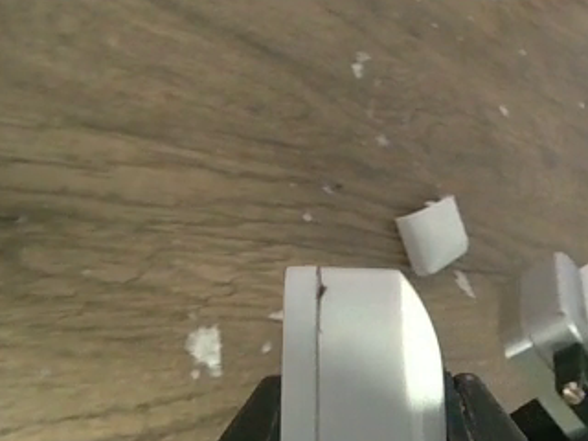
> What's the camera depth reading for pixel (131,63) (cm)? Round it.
Approximately 30 centimeters.
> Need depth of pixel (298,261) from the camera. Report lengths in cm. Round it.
It's about 34 centimeters away.
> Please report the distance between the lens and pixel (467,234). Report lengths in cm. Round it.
I'd say 46 centimeters.
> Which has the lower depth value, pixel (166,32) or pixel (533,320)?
Pixel (533,320) sits closer.
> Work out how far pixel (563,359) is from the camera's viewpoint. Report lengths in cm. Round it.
Approximately 20 centimeters.
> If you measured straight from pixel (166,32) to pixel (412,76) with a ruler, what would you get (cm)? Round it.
My estimate is 19 centimeters.
